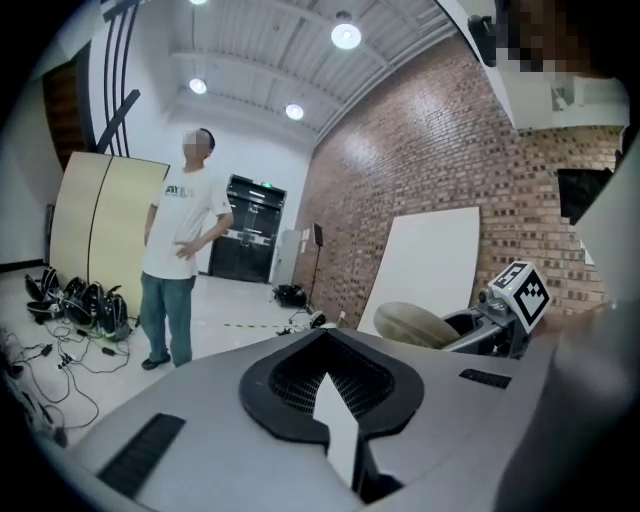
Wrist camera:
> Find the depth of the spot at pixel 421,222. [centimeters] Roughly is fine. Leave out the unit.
129
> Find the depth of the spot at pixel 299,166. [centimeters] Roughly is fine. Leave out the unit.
483
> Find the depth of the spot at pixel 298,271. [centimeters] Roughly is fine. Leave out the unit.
391
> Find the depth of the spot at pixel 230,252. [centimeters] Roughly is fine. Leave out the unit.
416
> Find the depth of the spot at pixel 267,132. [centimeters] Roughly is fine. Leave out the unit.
418
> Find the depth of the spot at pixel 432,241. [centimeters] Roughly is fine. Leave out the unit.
113
